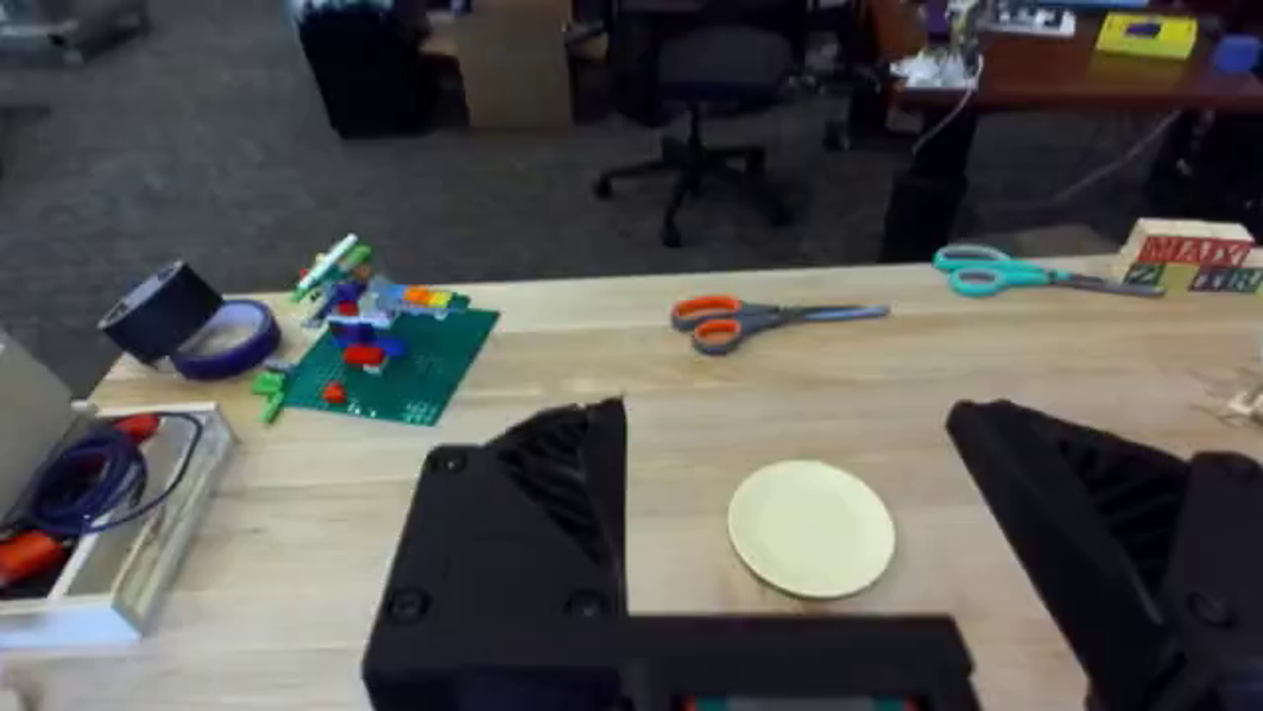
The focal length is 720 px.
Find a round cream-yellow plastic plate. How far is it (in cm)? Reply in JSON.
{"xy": [810, 516], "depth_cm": 52.0}
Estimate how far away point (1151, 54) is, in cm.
147.8
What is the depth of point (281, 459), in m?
0.590
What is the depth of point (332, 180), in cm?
294.5
